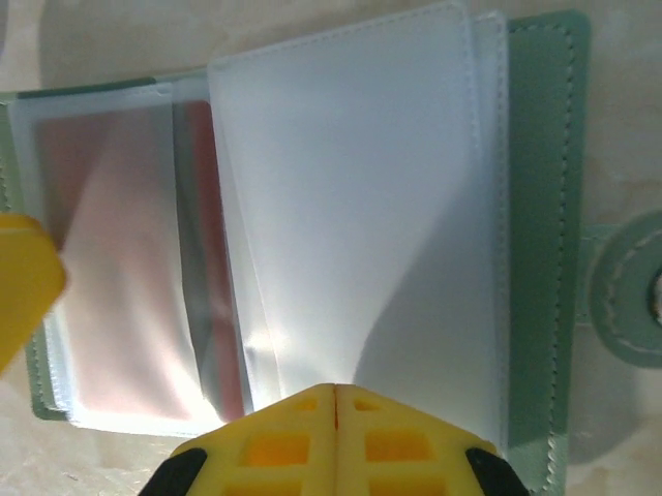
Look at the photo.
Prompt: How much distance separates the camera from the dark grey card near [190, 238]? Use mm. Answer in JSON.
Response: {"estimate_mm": 104}

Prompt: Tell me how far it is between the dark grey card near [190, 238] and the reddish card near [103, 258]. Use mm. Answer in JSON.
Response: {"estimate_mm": 29}

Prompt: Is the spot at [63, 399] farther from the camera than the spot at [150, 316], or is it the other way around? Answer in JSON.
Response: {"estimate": "spot at [63, 399]"}

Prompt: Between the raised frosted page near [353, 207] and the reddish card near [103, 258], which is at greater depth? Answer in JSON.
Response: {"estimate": "reddish card"}

